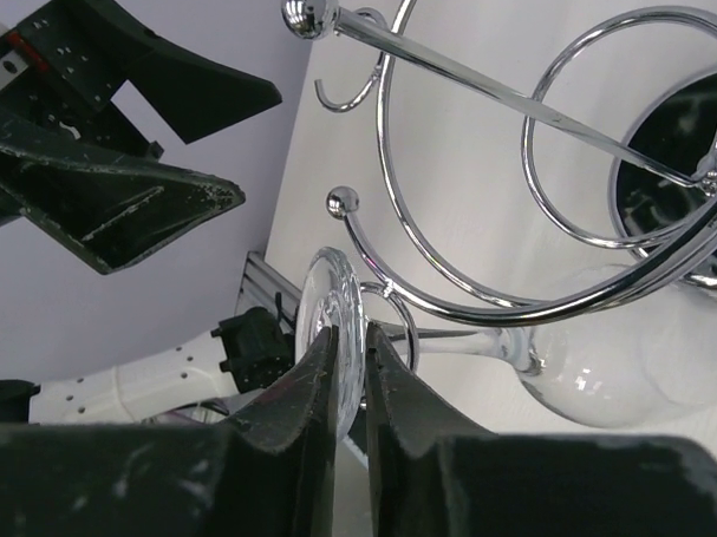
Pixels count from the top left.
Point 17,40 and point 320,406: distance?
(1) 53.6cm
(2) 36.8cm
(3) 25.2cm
(3) 25.2cm

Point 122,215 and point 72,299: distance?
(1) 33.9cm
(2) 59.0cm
(2) 59.0cm

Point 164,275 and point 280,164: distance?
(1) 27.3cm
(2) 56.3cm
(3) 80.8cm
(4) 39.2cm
(1) 27.3cm

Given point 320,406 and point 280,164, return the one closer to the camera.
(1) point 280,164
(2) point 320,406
(2) point 320,406

